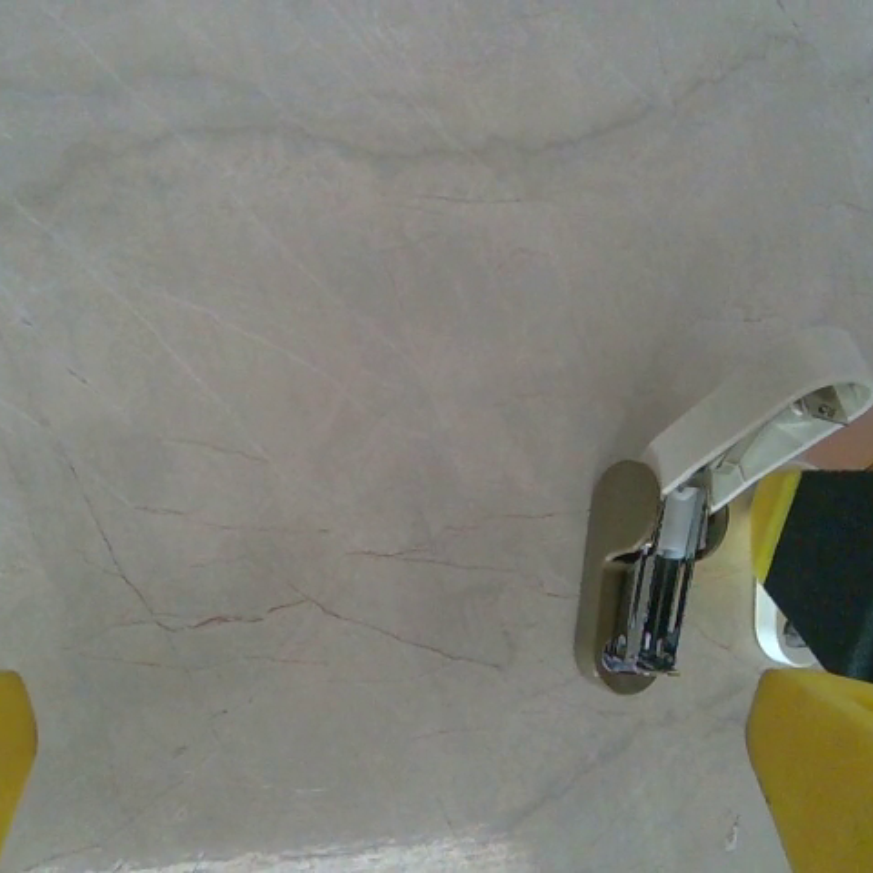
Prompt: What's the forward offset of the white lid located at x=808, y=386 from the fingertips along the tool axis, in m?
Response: It's 0.076 metres.

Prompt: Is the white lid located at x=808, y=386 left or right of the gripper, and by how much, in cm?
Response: 9.2 centimetres right, approximately.

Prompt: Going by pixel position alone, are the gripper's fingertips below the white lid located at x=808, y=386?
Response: Yes.

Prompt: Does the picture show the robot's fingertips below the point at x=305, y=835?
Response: No.

